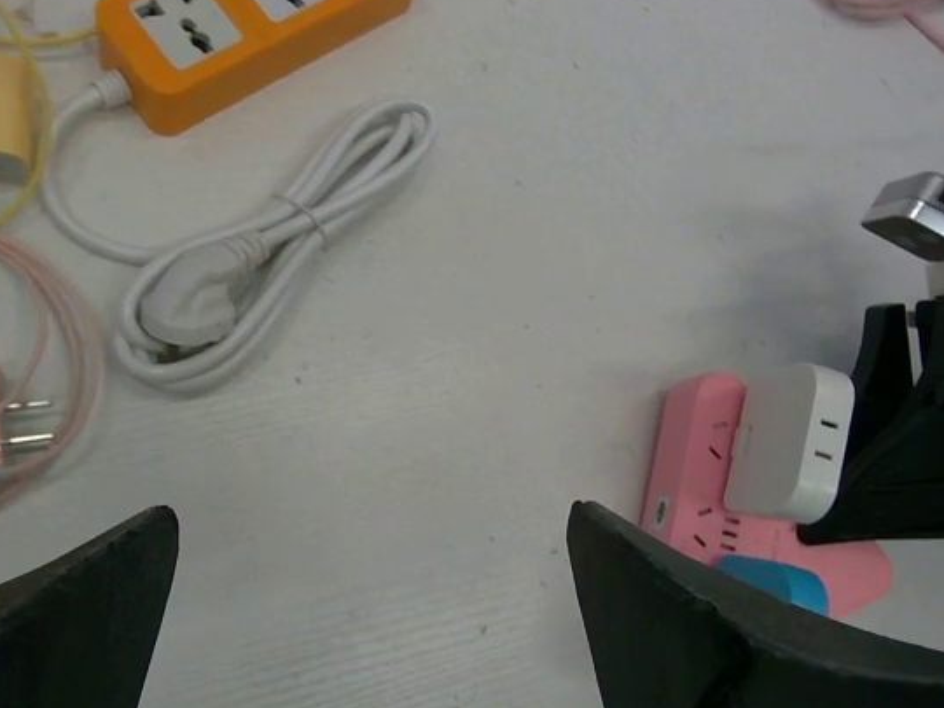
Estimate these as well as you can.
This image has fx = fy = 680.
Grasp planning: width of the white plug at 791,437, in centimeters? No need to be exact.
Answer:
5 cm
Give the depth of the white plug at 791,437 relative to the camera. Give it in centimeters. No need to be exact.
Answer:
29 cm
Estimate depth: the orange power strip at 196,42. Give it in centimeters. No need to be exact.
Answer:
28 cm
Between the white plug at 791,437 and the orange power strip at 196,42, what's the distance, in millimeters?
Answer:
300 mm
